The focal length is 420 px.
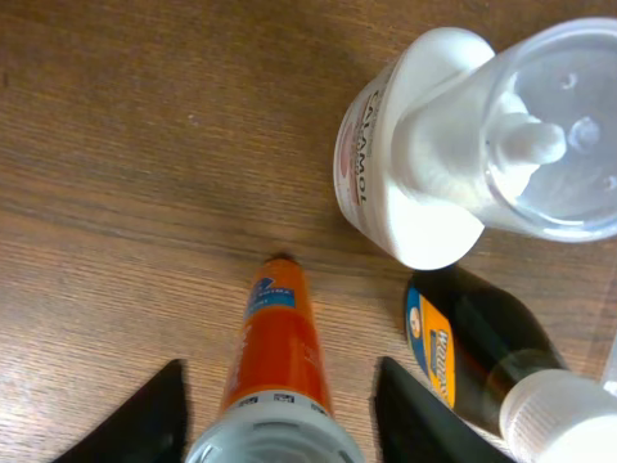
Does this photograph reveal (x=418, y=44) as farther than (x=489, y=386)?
No

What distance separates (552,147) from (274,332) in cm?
8.0

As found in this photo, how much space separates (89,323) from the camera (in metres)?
0.206

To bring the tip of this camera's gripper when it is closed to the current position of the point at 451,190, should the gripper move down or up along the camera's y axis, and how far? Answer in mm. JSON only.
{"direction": "up", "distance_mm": 41}

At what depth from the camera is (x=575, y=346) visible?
219 millimetres

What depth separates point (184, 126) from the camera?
194 mm

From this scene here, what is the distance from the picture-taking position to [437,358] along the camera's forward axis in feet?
0.535

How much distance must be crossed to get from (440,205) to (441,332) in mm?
80

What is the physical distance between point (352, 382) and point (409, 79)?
0.162m

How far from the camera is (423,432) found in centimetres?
6.5

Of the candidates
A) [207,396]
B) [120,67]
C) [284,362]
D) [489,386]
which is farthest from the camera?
[207,396]

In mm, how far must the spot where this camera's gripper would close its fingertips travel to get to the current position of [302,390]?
14

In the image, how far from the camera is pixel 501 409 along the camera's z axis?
0.398 feet

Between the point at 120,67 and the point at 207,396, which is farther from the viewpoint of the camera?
the point at 207,396

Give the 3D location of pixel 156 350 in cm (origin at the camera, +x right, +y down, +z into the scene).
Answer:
(-7.8, 6.1, 20.9)

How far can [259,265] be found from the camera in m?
0.205

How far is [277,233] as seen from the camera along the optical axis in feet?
0.668

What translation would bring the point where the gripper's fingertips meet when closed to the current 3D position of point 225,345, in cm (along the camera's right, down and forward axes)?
(-3.6, 2.4, 11.6)

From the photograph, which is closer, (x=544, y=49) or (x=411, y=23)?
(x=544, y=49)

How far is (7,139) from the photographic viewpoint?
19.1cm

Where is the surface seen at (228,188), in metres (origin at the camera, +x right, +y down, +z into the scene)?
(-0.039, -0.021, 0.199)

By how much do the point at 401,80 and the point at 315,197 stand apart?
10.3 centimetres

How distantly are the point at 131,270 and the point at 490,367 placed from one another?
162 millimetres

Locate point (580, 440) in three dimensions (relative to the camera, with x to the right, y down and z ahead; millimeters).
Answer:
(64, 49, 101)

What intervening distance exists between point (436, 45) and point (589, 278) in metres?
0.170

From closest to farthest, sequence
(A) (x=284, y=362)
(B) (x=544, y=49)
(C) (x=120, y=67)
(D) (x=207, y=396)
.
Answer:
1. (B) (x=544, y=49)
2. (A) (x=284, y=362)
3. (C) (x=120, y=67)
4. (D) (x=207, y=396)

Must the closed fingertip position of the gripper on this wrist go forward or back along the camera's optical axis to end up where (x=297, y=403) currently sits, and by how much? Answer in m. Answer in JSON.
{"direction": "back", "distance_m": 0.019}
